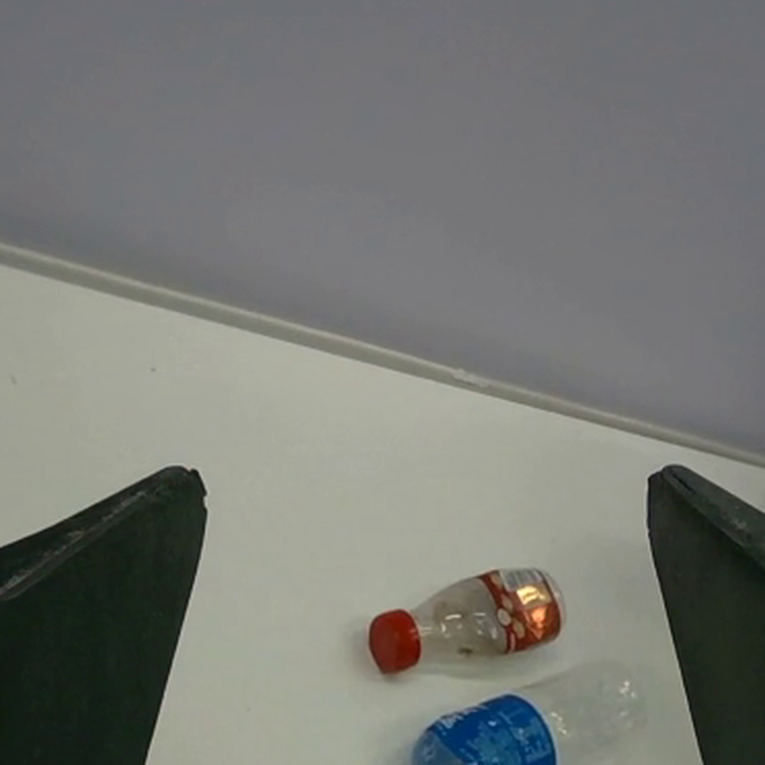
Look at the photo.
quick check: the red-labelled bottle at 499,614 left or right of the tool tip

Right

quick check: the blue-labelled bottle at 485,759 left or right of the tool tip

Right

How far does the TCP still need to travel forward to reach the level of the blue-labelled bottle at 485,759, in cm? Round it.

4 cm

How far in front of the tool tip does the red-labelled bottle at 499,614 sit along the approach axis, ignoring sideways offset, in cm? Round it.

15 cm

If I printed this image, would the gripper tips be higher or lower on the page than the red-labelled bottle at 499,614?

Higher

